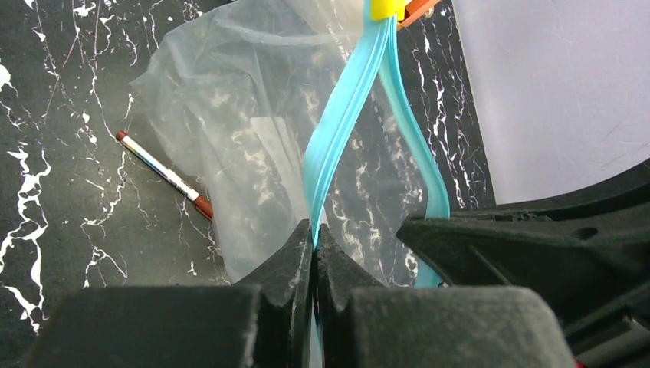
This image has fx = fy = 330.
So how far away from us is pixel (x=217, y=119) in this picture in cm? No need to be exact. Write numbers in words. thirty-nine centimetres
So how far away from us is pixel (x=178, y=271) in this picture in cm? No need to be exact. Write numbers in words. thirty-five centimetres
So how far away from us is pixel (x=586, y=330) in this picture in cm? No need to be exact. Write numbers in words. thirteen centimetres
So how far away from us is pixel (x=576, y=87) in this picture in cm? No need to be exact. Write numbers in words. fifty-seven centimetres
So how far away from us is pixel (x=485, y=115) in this picture in cm? No need to be exact. Write numbers in words. sixty-nine centimetres
So how far away from us is pixel (x=375, y=331) in this picture in cm? No need to be exact. Write numbers in words. three centimetres
Range to pixel (x=529, y=198) in cm? No need to be exact. Write numbers in words. sixty-six centimetres
